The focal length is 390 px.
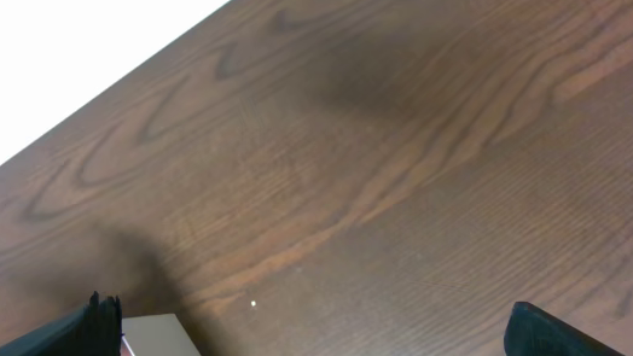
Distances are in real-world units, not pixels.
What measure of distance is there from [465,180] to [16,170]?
609 mm

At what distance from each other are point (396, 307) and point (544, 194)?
0.173 metres

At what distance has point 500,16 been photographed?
0.422m

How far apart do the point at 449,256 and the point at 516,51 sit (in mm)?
223

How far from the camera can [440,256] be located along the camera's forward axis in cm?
37.4

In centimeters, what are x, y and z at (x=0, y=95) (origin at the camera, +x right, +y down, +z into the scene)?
(-41.1, -10.7, 50.3)

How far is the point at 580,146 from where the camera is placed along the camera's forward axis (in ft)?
1.202

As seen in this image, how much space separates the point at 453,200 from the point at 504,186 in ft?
0.159

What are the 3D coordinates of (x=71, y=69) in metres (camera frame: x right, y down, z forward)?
(-0.325, -0.145, 0.517)

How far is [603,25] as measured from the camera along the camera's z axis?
39.0cm

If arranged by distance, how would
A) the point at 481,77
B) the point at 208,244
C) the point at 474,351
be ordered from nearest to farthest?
the point at 474,351 < the point at 481,77 < the point at 208,244

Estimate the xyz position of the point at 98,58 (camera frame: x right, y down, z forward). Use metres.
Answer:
(-0.292, -0.160, 0.521)

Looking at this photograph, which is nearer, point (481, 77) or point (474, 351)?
point (474, 351)

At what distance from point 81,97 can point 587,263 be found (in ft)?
2.102

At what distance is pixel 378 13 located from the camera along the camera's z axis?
464 millimetres

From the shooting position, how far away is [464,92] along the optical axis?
410mm

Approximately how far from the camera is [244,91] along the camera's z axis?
0.486 meters

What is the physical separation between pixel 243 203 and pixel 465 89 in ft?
0.884

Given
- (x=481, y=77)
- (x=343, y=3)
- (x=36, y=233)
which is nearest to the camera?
(x=481, y=77)

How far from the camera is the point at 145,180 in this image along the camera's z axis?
1.614ft

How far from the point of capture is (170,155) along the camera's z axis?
49.1cm

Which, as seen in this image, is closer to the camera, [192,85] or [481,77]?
[481,77]
